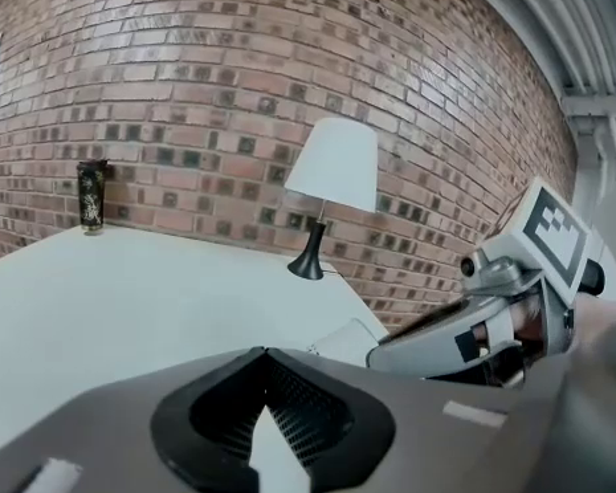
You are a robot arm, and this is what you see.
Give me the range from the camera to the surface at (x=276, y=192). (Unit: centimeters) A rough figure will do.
Approximately 56 centimeters.
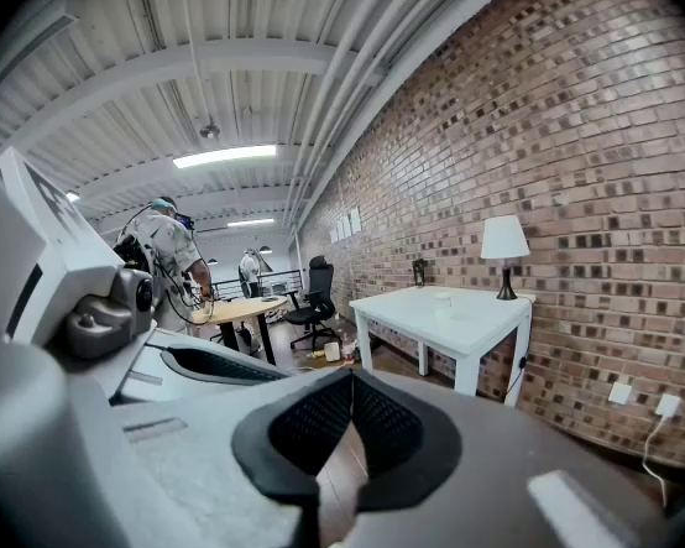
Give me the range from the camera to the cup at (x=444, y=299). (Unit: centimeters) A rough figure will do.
Approximately 62 centimeters.
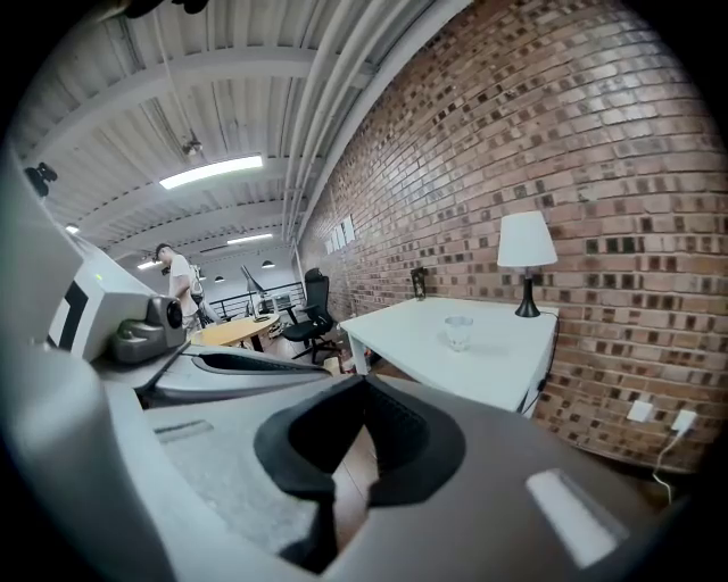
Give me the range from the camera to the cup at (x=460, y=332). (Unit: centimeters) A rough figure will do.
Approximately 40 centimeters.
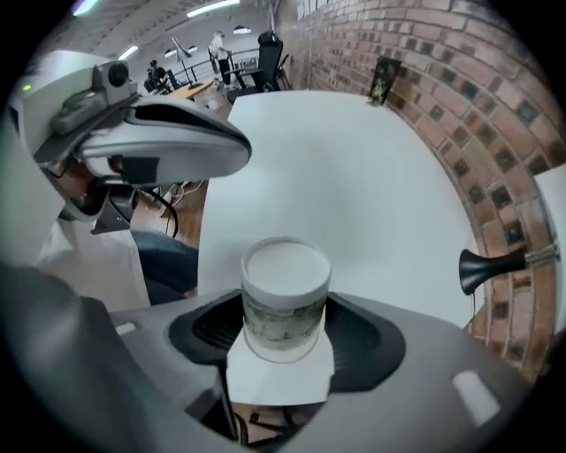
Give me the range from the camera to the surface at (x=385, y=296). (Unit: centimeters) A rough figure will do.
Approximately 14 centimeters.
